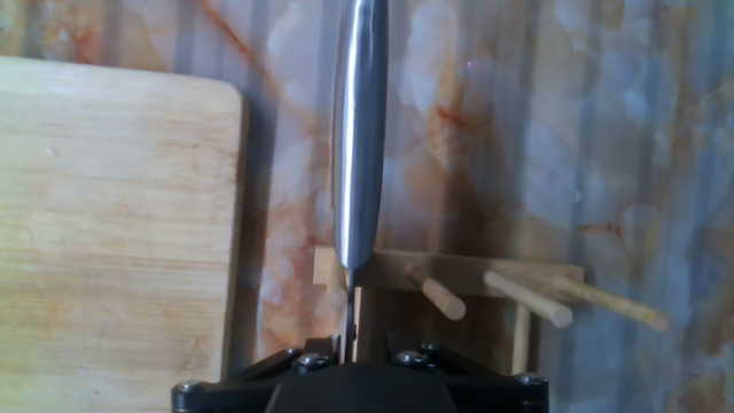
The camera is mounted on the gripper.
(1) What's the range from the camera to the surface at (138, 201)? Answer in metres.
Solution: roughly 0.275 m
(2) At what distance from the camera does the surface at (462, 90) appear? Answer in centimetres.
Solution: roughly 30.7 cm
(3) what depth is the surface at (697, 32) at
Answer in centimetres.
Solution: roughly 32.0 cm
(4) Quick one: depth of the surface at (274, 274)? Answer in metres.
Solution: roughly 0.300 m
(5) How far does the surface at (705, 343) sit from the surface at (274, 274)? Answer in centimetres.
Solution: roughly 27.2 cm
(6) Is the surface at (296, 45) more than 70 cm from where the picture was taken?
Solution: no
